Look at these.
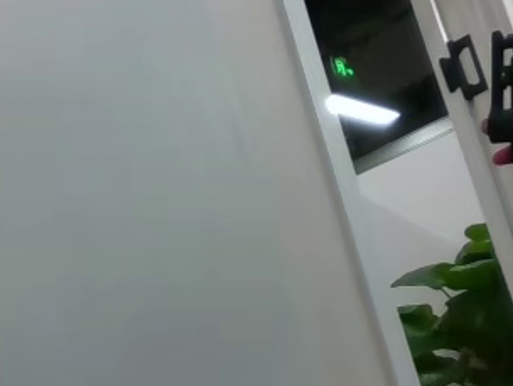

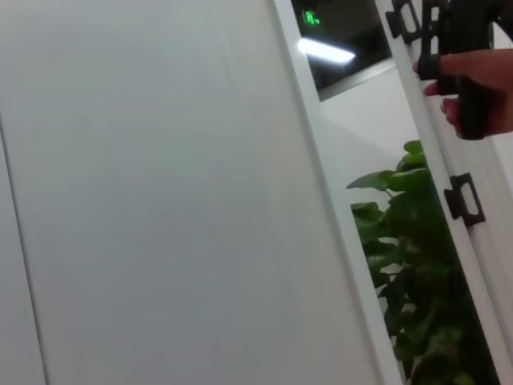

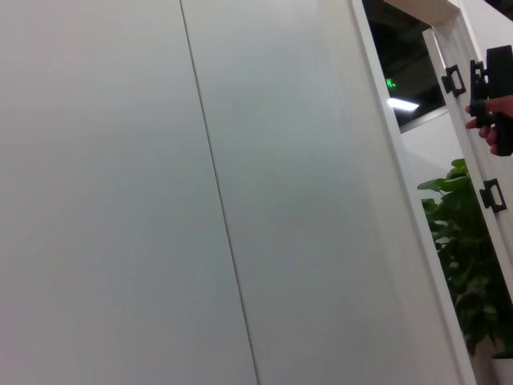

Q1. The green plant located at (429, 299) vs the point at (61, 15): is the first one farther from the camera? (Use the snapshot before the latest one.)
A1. Yep

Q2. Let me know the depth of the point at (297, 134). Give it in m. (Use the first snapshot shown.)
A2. ~1.29 meters

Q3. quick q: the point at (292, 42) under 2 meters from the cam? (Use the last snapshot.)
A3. Yep

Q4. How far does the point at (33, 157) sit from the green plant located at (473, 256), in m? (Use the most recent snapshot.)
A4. ~3.07 meters

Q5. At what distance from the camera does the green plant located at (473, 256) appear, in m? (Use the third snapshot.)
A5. ~3.15 meters

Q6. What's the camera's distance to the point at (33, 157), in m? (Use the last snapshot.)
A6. ~0.59 meters

